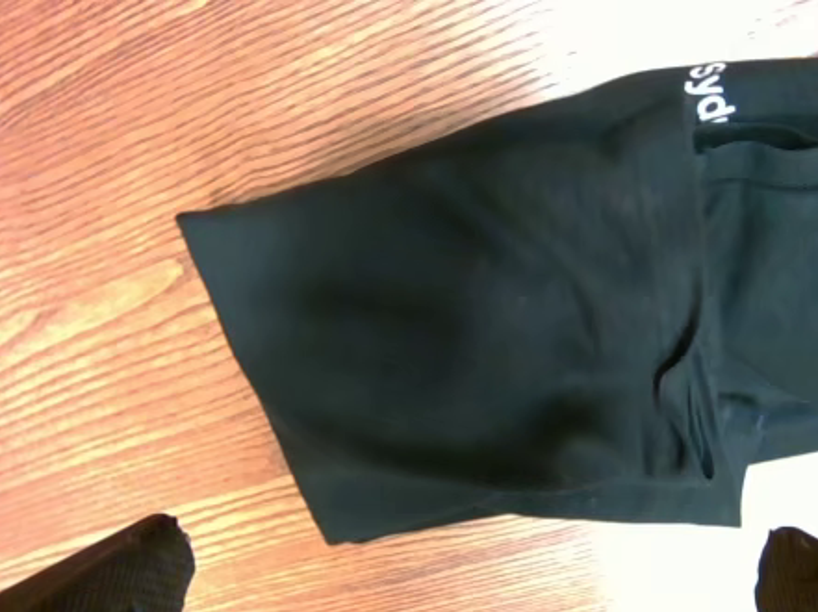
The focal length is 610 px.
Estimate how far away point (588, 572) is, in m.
0.313
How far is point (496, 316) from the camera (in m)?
0.265
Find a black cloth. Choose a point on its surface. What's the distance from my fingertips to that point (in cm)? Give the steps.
Where the fingertips would meet: at (468, 548), depth ~ 9.5 cm
Black cloth: at (705, 271), depth ~ 24.2 cm
Ahead = object depth - fingertip depth = 24.2 - 9.5 = 14.7 cm
Right of the fingertips ~ 9.4 cm
Down from the fingertips ~ -5.9 cm
Straight-line distance = sqrt(ahead**2 + right**2 + down**2) = sqrt(14.7**2 + 9.4**2 + (-5.9)**2) = 18.4 cm
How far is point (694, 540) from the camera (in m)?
0.301
